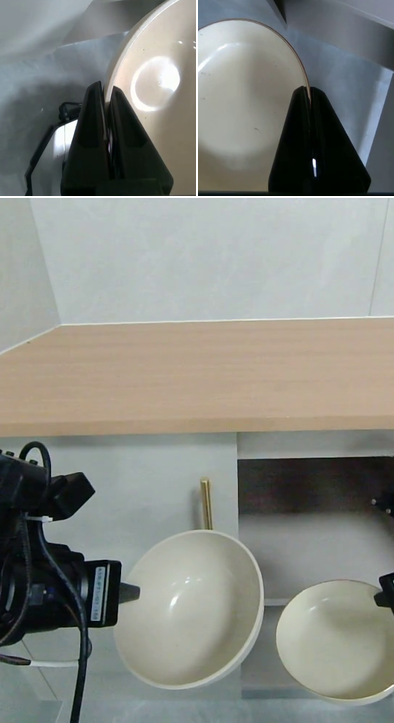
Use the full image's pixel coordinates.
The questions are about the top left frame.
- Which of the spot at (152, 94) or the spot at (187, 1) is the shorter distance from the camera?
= spot at (187, 1)
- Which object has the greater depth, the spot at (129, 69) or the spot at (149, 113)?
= spot at (149, 113)
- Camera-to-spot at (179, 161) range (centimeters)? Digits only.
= 17.2
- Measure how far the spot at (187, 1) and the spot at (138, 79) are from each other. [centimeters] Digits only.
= 6.7
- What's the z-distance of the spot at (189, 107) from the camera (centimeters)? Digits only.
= 19.0
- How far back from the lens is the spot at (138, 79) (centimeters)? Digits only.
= 17.0
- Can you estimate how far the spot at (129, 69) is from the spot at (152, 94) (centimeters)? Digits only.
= 4.0
